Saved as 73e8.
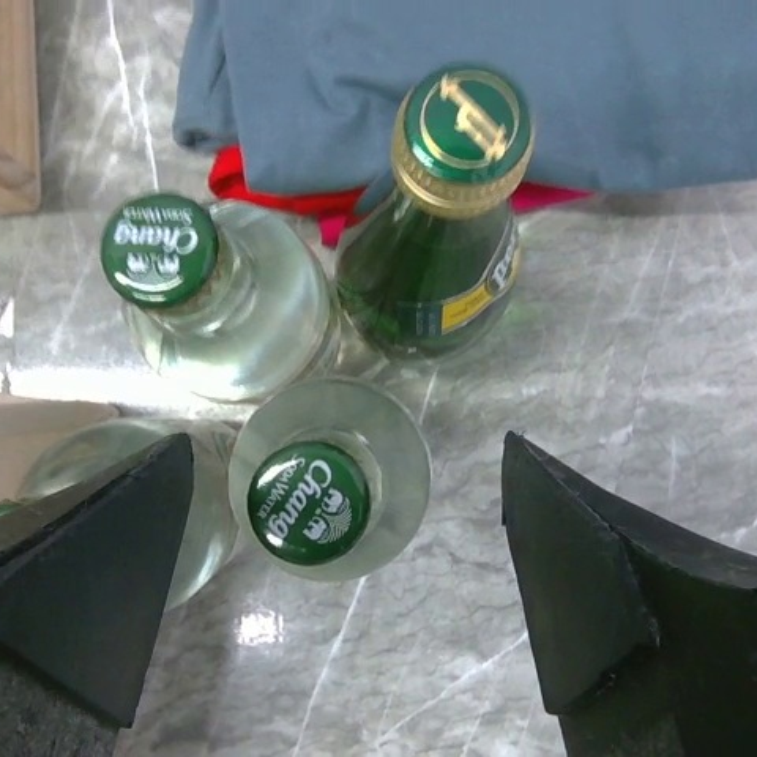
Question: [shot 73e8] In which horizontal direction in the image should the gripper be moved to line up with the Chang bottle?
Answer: left

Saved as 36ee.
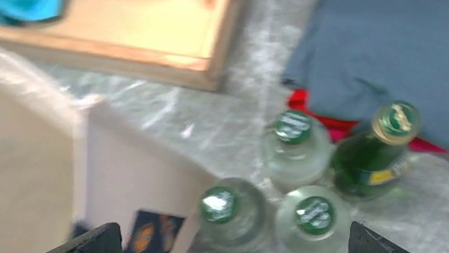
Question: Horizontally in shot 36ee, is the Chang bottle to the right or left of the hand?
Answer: right

